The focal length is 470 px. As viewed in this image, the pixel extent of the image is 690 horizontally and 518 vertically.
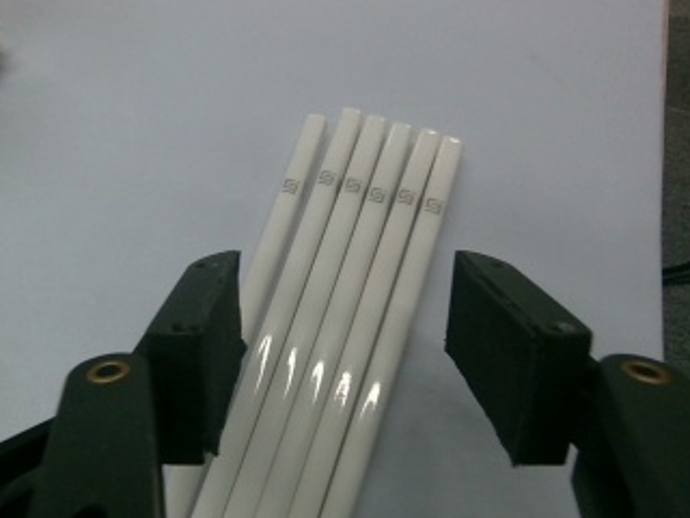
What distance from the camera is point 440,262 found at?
138 millimetres

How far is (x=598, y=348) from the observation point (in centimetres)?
12.8

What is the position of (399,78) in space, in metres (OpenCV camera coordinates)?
(0.020, -0.067, 0.176)

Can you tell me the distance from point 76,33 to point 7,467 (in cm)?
18.9

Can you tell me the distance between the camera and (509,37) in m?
0.190

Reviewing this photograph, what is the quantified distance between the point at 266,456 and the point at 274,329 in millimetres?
31

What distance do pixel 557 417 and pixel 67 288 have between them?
125 millimetres

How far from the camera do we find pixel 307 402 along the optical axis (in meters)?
0.111

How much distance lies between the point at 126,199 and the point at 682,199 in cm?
112.3

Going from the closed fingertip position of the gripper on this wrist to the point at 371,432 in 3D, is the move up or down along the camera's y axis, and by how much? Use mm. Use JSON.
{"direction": "down", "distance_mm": 34}

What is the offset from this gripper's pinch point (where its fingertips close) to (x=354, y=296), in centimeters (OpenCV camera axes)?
(0.3, 0.4, 1.3)

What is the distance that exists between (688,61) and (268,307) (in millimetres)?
1445

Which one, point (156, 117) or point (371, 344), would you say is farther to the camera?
point (156, 117)

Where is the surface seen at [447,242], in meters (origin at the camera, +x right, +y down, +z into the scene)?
(0.030, -0.005, 0.142)

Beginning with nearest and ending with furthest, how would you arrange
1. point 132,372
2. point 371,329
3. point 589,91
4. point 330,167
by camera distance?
point 132,372 → point 371,329 → point 330,167 → point 589,91

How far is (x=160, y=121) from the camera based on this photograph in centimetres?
16.2

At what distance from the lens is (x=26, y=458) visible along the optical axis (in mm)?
59

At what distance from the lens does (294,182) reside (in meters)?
0.142

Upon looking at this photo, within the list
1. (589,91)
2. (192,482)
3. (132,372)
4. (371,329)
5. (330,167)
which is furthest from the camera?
(589,91)

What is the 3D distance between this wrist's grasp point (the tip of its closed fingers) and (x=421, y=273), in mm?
29

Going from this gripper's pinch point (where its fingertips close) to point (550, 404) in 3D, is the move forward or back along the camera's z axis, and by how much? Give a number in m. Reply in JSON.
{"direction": "back", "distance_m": 0.041}

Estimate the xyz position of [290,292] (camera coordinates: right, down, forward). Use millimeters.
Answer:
(-15, 9, 125)

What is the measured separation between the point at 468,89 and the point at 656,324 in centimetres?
9.8

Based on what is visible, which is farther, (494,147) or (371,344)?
(494,147)

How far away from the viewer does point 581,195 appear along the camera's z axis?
153mm

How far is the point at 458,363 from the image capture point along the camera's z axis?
9.5cm

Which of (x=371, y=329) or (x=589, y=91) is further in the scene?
(x=589, y=91)
